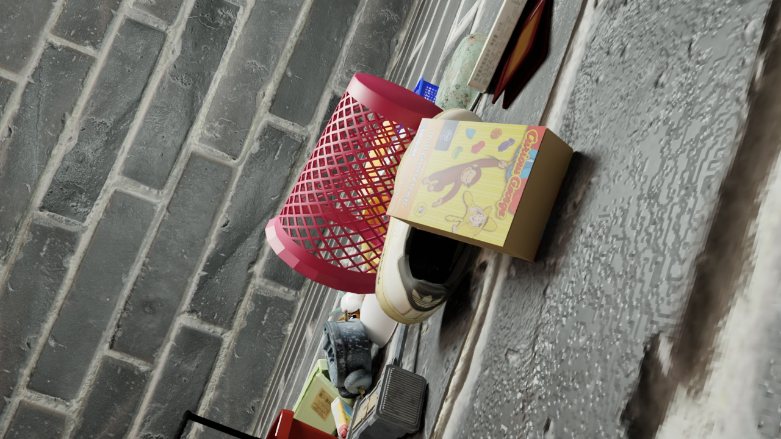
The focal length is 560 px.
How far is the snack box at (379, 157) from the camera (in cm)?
111.8
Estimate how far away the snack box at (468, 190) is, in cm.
44.1
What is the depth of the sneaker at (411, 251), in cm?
55.0
